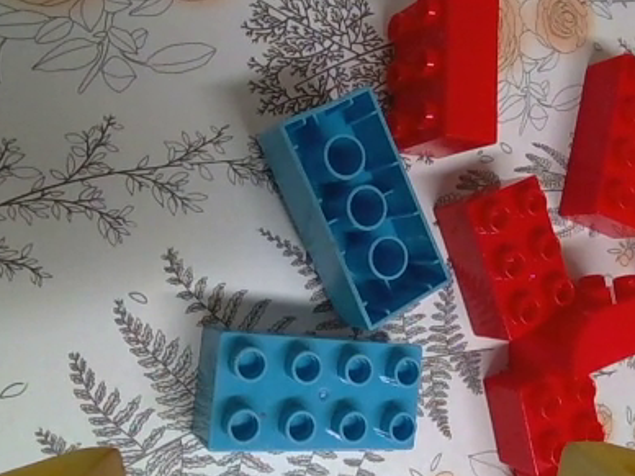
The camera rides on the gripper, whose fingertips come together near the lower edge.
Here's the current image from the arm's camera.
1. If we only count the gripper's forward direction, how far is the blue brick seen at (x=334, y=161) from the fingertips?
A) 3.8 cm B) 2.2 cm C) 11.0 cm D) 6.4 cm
C
